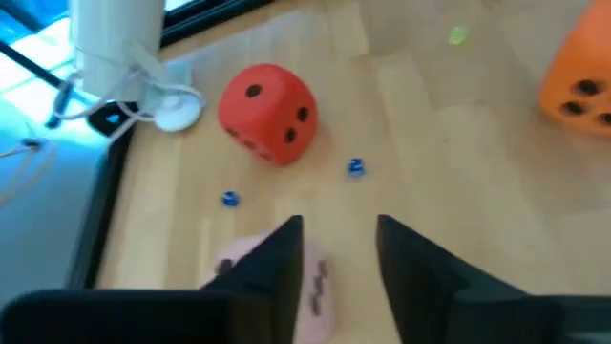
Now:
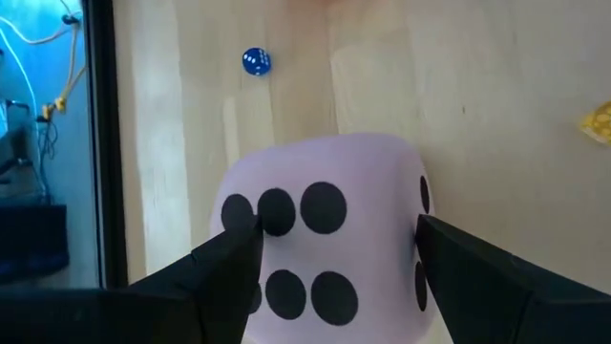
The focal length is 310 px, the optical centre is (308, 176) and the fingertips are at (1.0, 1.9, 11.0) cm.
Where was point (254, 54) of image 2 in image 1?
[230, 195]
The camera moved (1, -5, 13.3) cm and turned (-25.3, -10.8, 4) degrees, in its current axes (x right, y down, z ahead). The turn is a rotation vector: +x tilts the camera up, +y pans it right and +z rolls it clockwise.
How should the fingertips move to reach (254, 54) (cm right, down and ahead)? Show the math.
In image 1: (230, 195)
Lens distortion: small
Without the rotation = (230, 195) rotated by (25.3, 10.8, -4) degrees = (284, 57)
Disparity in x = 284 − 254 = 30 px
Pixels from centre = 284 − 308 = -24 px
Depth = (focal length × move right − pixels from centre × move ahead) / disparity = (310 × 1 − (-24) × 13.3) / 30 = (310 − (-319.2)) / 30 = 629.2 / 30 = 21.0 cm
Right of the camera = (x − centre x) × depth / focal length = (254 − 308) × 21.0 / 310 = -3.7 cm
Down from the camera = (y − centre y) × depth / focal length = (54 − 176) × 21.0 / 310 = -8.3 cm
Offset = (right, down, depth) − fingertips = (-3.7, -8.3, 21.0) − (1.0, 1.9, 11.0) = (-4.7, -10.2, 10.0) cm
If I closed now, would that point be between the fingertips? no
